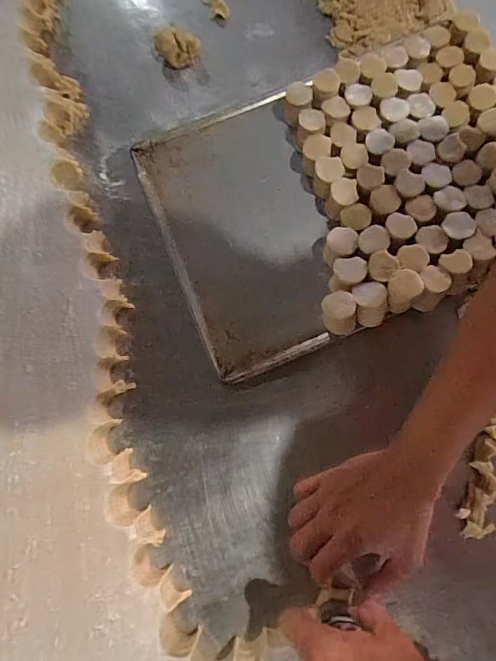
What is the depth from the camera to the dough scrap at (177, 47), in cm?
53.9
